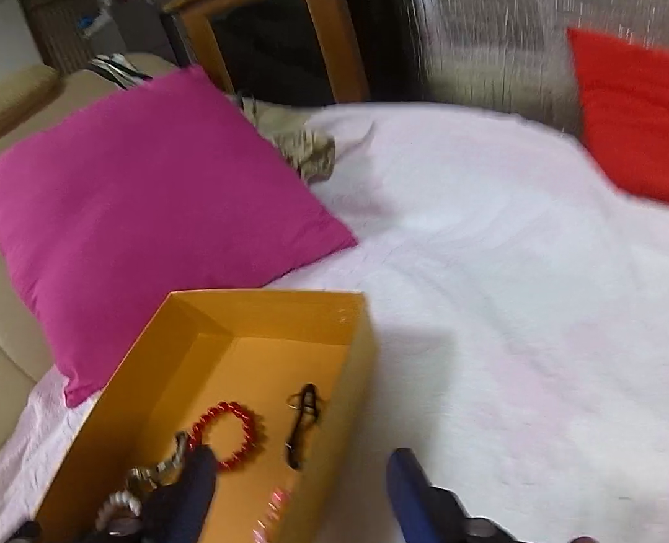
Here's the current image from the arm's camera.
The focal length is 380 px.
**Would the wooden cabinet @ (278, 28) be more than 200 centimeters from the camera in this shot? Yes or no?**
no

